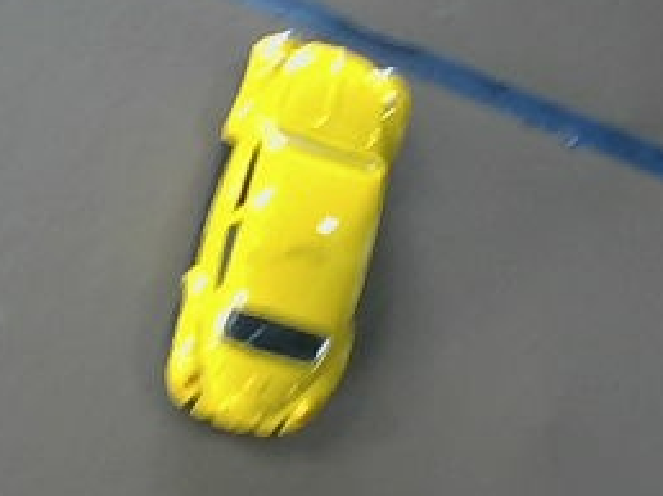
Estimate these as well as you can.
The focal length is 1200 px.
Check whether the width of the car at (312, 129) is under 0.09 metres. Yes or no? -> Yes
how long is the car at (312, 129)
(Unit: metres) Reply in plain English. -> 0.107 metres end to end.
